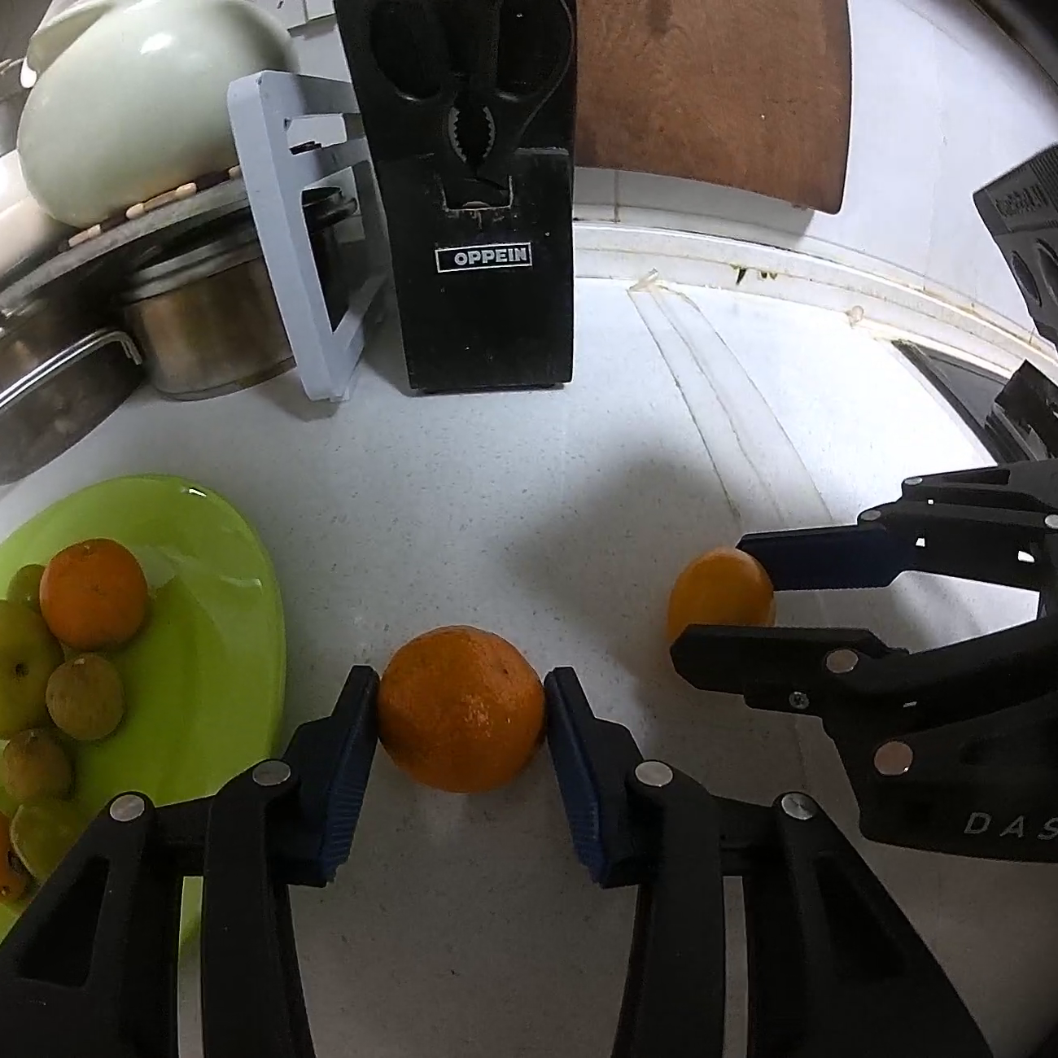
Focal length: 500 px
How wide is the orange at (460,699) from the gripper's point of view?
approx. 3.7 cm
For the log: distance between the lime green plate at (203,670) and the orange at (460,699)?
approx. 8.9 cm
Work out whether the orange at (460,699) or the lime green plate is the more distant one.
the lime green plate
